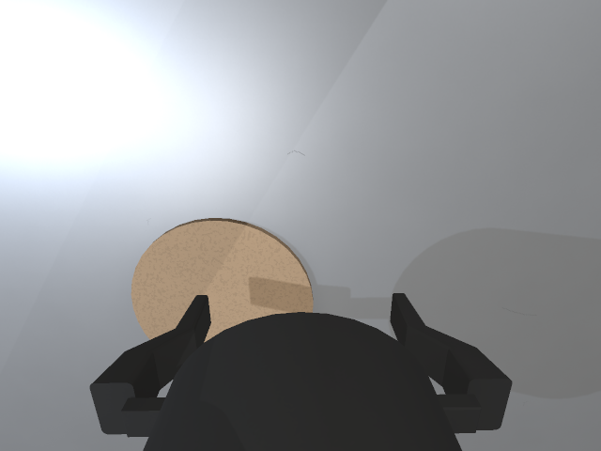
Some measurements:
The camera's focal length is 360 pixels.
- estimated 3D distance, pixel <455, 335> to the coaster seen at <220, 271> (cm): 13.8
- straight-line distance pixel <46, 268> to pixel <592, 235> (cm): 28.6
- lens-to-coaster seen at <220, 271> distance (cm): 18.8
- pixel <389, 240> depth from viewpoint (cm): 18.5
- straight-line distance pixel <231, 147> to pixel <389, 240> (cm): 9.1
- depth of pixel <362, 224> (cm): 18.2
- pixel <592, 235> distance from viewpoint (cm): 18.2
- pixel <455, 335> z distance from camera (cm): 20.6
